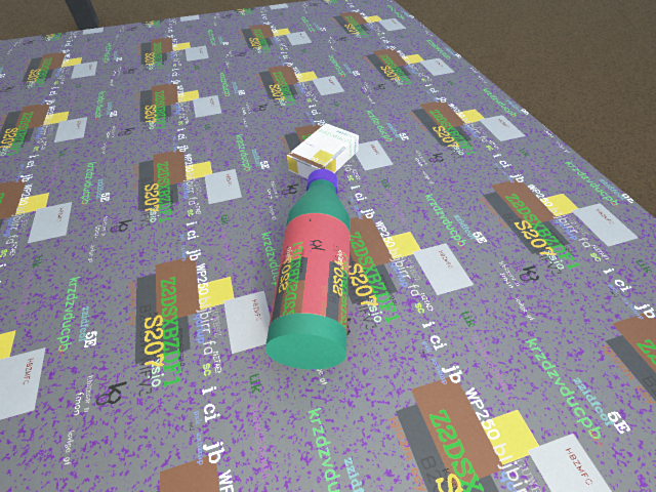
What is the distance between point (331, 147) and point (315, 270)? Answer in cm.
19.5cm
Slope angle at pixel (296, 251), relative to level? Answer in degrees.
26°
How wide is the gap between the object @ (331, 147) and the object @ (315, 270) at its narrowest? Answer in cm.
2.5cm
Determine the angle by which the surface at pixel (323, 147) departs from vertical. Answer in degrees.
90°
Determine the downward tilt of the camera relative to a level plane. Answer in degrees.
50°
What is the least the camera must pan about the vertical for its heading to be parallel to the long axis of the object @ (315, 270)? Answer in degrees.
5°
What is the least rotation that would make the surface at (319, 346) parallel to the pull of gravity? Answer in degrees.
0°
